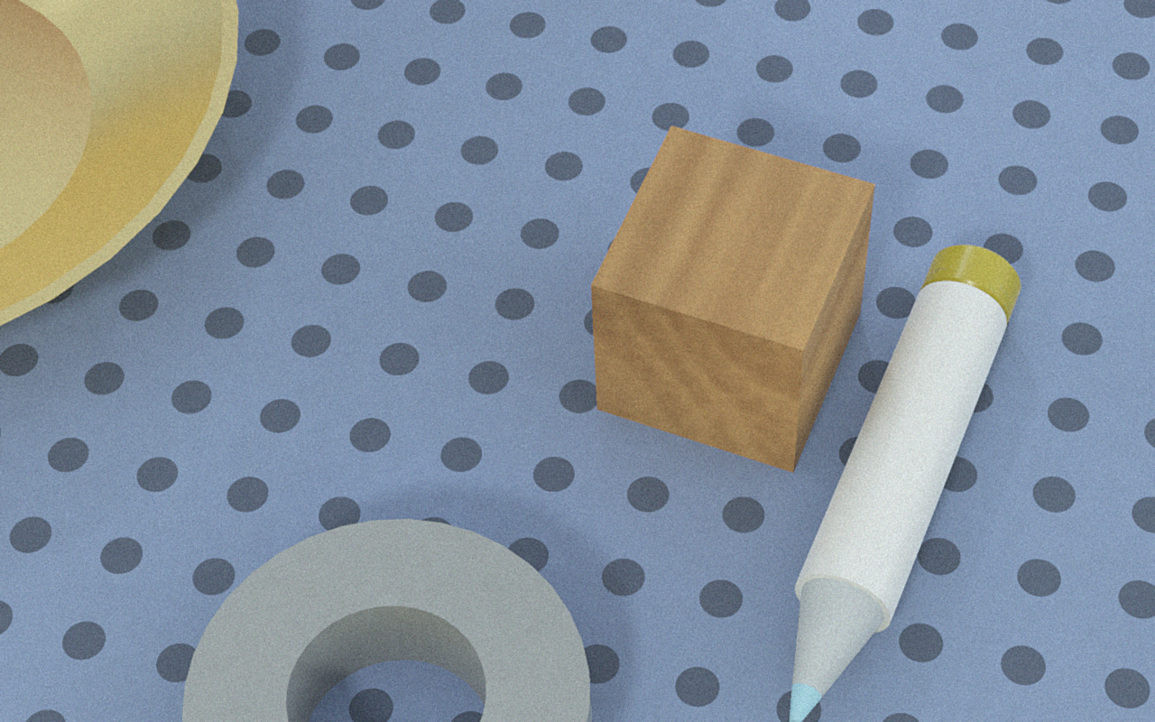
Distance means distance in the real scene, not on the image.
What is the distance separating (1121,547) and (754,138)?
0.112 m

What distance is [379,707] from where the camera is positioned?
1.258 feet

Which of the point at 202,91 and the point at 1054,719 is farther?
the point at 202,91

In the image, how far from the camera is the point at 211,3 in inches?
17.59

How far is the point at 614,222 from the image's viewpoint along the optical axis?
44.1 centimetres

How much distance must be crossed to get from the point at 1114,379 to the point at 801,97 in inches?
3.46

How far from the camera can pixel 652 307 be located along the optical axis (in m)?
0.383

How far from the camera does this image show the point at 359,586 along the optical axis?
375mm

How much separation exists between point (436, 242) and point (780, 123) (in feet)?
0.240

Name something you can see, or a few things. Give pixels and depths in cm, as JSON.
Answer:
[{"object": "block", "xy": [730, 296], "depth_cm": 38.3}]

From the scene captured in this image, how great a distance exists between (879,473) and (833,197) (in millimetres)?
48

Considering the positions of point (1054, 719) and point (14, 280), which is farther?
point (14, 280)

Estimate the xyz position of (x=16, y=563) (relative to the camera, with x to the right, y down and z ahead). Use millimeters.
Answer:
(-99, 36, 402)

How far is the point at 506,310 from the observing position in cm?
43.0

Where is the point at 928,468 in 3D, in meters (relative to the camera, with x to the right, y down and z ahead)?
(0.060, 0.018, 0.389)

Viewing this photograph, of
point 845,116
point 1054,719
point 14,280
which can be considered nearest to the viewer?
point 1054,719

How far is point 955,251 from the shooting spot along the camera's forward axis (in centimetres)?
41.4

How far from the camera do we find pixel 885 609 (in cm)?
37.8
